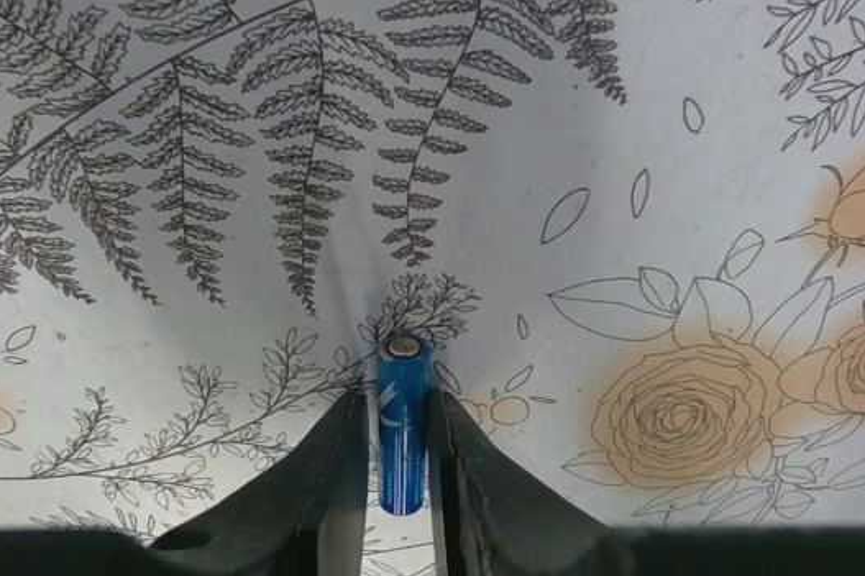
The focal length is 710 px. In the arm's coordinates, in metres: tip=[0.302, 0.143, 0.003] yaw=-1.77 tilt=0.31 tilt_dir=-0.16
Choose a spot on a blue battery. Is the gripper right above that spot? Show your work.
Blue battery: at (402, 429)
Going straight down, the gripper lands at: (396, 408)
Gap right in the picture: about 0.001 m
Gap up in the picture: about -0.002 m
Picture right, in the arm's axes = (cos(yaw), sin(yaw)) = (cos(-1.77), sin(-1.77)) = (-0.198, -0.980)
Picture up, in the arm's axes = (-sin(yaw), cos(yaw)) = (0.980, -0.198)
Move = gap right * picture right + gap up * picture up = 0.001 * (-0.198, -0.980) + (-0.002) * (0.980, -0.198) = (-0.002, -0.001) m
Goal = tip + move = (0.302, 0.143) + (-0.002, -0.001) = (0.300, 0.142) m
Length of the move = sqrt((-0.002)^2 + (-0.001)^2) = 0.002 m
Lined up (within 0.02 m)? 0.002 < 0.02, so yes
